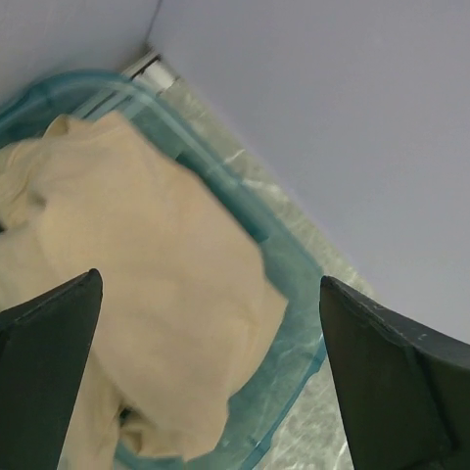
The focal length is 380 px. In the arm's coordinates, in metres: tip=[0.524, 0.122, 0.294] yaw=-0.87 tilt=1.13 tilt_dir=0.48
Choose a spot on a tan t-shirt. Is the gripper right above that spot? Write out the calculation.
Tan t-shirt: pixel (128, 264)
Going straight down, the gripper lands at: (135, 297)
Error right in the image: about -0.006 m
Error up in the image: about 0.024 m
Image right, in the arm's axes = (cos(yaw), sin(yaw)) = (cos(-0.87), sin(-0.87)) = (0.645, -0.764)
Image up, in the arm's axes = (-sin(yaw), cos(yaw)) = (0.764, 0.645)
Move = error right * image right + error up * image up = -0.006 * (0.645, -0.764) + 0.024 * (0.764, 0.645) = (0.014, 0.020) m
New position = tip + move = (0.524, 0.122) + (0.014, 0.020) = (0.538, 0.142) m
Distance to move = sqrt(0.014^2 + 0.020^2) = 0.024 m
Lined up (within 0.02 m)? 0.024 >= 0.02, so no
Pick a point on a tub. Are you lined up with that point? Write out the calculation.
Tub: pixel (305, 328)
Going straight down, the gripper lands at: (135, 297)
Error right in the image: about 0.214 m
Error up in the image: about -0.024 m
Image right, in the arm's axes = (cos(yaw), sin(yaw)) = (cos(-0.87), sin(-0.87)) = (0.645, -0.764)
Image up, in the arm's axes = (-sin(yaw), cos(yaw)) = (0.764, 0.645)
Move = error right * image right + error up * image up = 0.214 * (0.645, -0.764) + (-0.024) * (0.764, 0.645) = (0.120, -0.179) m
New position = tip + move = (0.524, 0.122) + (0.120, -0.179) = (0.644, -0.057) m
Distance to move = sqrt(0.120^2 + (-0.179)^2) = 0.216 m
Lined up (within 0.02 m)? 0.216 >= 0.02, so no
